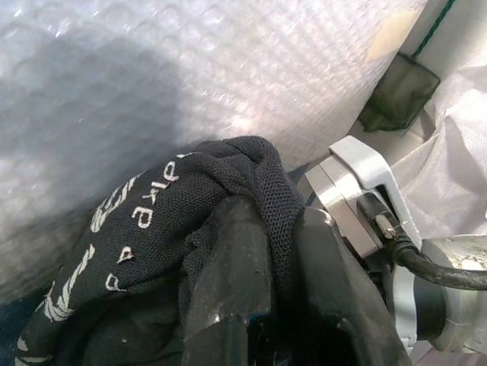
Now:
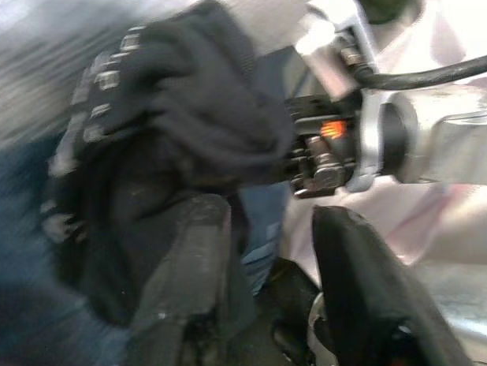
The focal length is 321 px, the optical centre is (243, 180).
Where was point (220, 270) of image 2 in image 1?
on the gripper
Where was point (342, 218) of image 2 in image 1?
on the gripper
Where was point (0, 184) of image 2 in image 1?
out of view
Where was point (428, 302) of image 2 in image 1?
on the gripper
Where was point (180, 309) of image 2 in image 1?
on the gripper
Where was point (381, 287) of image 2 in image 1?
on the gripper
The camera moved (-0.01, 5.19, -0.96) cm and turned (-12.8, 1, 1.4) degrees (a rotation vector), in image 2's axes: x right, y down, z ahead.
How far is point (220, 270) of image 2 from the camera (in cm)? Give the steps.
Same point in image 1: it moves with the camera, so can't triangulate
Depth by eye ≈ 6.5 cm
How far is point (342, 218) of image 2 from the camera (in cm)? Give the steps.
Same point in image 1: it moves with the camera, so can't triangulate
Depth by eye ≈ 8.4 cm
